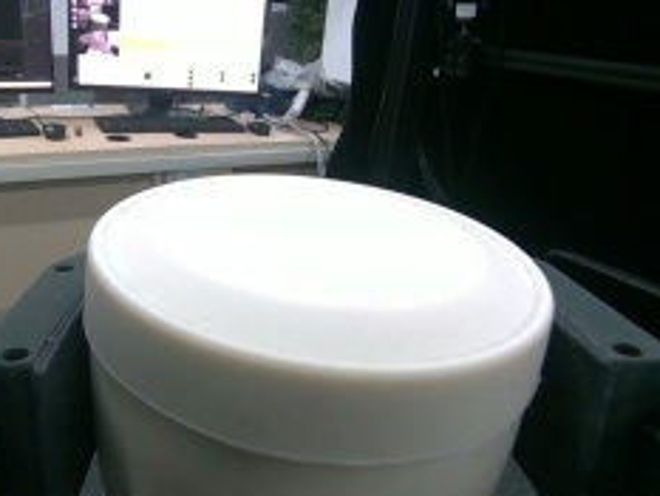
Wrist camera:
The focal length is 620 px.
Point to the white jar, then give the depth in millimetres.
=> (x=310, y=372), 57 millimeters
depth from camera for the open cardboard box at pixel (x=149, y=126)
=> I can't find the open cardboard box in this picture.
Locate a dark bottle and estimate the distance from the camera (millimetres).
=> I can't find the dark bottle in this picture.
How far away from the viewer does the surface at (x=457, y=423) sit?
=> 63 millimeters
